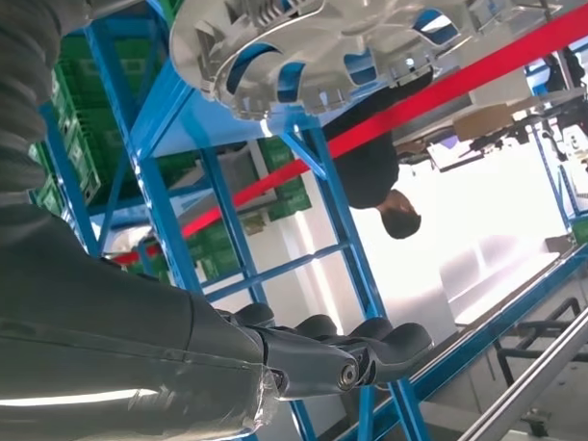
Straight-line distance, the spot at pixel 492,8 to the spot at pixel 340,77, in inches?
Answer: I'd say 7.8 in.
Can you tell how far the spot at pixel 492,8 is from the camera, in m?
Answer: About 0.467 m from the camera.
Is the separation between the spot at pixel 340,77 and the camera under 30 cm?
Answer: No.
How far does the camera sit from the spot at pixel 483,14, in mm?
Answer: It's roughly 474 mm from the lens.
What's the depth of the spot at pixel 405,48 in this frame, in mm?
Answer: 553 mm from the camera.
